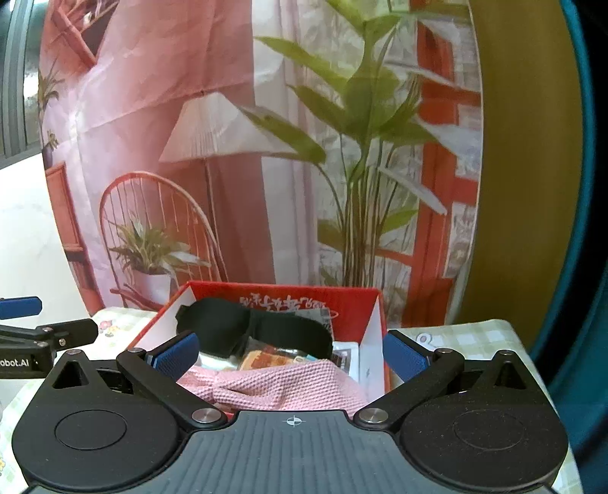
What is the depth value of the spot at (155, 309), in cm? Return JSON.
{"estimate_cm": 69.8}
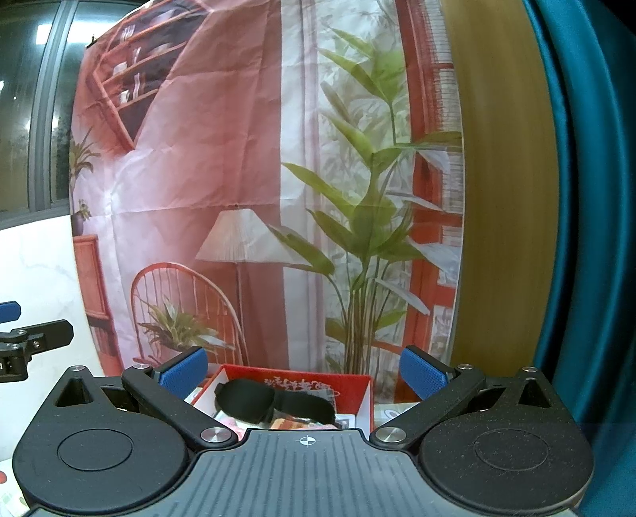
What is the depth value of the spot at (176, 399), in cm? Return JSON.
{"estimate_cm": 7.0}
